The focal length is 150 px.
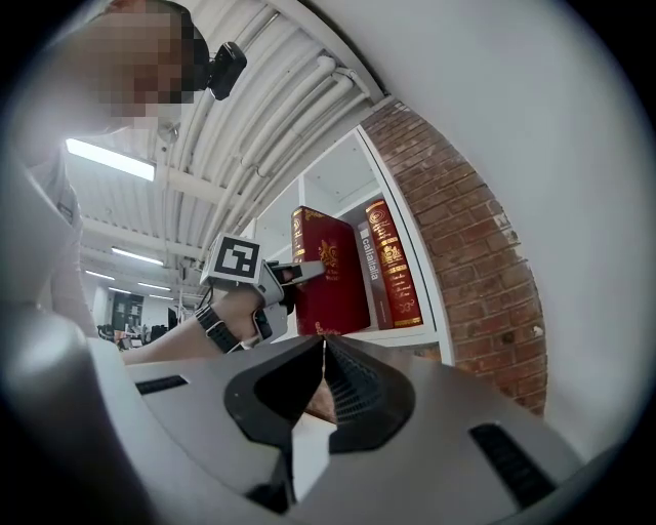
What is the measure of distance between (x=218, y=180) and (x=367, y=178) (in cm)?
180.8

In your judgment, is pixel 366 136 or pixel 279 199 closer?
pixel 366 136

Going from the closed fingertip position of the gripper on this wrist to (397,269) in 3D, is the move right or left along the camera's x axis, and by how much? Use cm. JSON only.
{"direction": "right", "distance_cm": 13.6}

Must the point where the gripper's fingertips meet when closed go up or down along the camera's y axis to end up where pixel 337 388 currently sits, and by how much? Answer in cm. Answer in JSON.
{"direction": "down", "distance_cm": 2.8}

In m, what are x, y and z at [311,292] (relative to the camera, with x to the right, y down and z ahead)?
(-0.031, 0.056, 0.272)

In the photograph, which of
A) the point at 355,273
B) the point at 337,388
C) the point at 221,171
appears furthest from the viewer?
the point at 221,171

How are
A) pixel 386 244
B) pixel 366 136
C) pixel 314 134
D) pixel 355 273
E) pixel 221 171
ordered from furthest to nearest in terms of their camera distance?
pixel 221 171
pixel 314 134
pixel 366 136
pixel 355 273
pixel 386 244

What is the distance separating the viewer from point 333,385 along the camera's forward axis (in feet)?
0.286

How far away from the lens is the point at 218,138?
107.4cm

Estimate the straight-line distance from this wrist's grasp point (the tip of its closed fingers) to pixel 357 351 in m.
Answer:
0.033

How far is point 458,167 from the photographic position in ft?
1.470

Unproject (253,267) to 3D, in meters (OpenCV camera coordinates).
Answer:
(-0.101, 0.008, 0.196)

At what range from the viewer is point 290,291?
10.45 inches

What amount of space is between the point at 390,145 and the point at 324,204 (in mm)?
520

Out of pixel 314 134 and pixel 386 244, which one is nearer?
pixel 386 244

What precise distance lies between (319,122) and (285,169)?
475mm

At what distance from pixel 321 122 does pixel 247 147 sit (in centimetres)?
83.8

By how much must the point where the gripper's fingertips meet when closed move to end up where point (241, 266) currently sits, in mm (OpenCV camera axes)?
(-108, -47, 81)

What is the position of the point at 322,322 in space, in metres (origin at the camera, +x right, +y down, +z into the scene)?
(-0.011, 0.110, 0.268)

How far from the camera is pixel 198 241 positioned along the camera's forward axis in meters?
2.530

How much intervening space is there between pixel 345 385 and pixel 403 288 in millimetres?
227

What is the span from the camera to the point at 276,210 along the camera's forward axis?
0.781 metres

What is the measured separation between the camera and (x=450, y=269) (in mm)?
436

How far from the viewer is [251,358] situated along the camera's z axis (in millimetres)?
69

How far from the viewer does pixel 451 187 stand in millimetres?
465

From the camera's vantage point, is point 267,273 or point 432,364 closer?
point 432,364

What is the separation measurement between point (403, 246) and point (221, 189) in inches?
82.94
